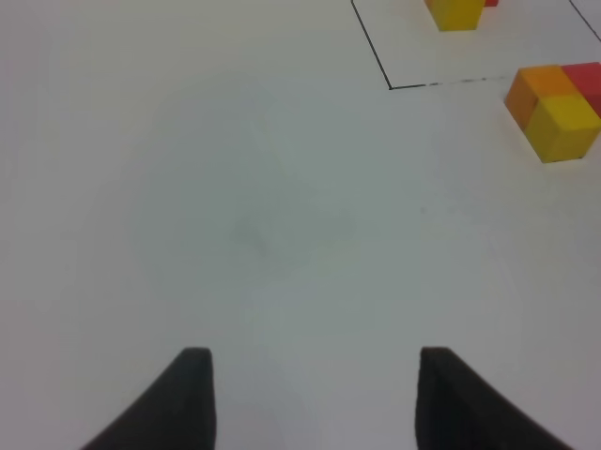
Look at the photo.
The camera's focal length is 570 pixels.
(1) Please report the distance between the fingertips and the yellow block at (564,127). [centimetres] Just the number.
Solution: 42.1
